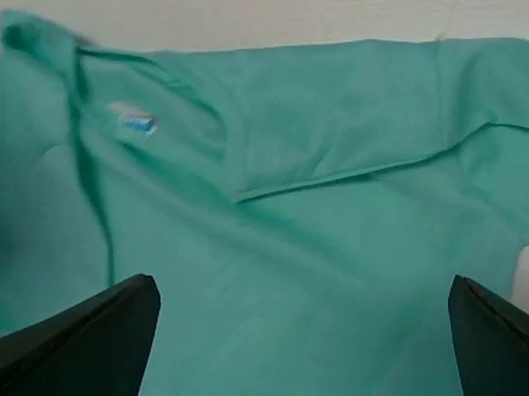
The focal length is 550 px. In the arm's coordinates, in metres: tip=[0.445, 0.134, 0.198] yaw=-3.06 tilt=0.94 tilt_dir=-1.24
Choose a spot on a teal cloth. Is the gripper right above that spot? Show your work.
Teal cloth: at (304, 193)
Going straight down, the gripper lands at: (415, 260)
Gap right in the image ≈ -0.069 m
Gap up in the image ≈ 0.041 m
Image right, in the arm's axes = (cos(yaw), sin(yaw)) = (cos(-3.06), sin(-3.06)) = (-0.997, -0.082)
Image up, in the arm's axes = (-sin(yaw), cos(yaw)) = (0.082, -0.997)
Move = gap right × image right + gap up × image up = -0.069 × (-0.997, -0.082) + 0.041 × (0.082, -0.997) = (0.072, -0.035) m
New position = tip + move = (0.445, 0.134) + (0.072, -0.035) = (0.517, 0.099) m
Length of the move = √(0.072² + (-0.035)²) = 0.080 m
Lined up (within 0.02 m)? 0.080 ≥ 0.02, so no
